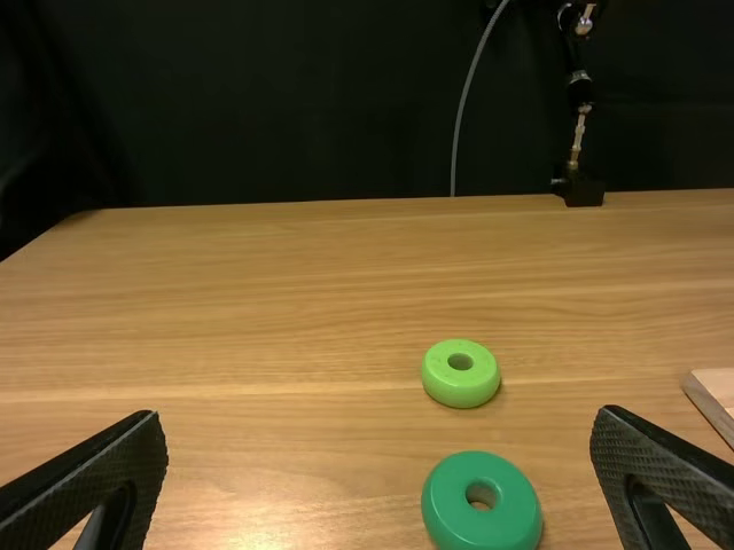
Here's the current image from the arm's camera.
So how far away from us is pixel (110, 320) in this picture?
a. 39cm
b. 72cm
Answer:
a.
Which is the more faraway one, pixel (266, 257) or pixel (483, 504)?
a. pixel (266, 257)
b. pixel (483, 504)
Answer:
a.
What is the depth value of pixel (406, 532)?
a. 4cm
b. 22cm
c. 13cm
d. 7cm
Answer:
b.
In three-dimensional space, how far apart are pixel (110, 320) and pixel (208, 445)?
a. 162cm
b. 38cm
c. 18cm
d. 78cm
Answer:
c.
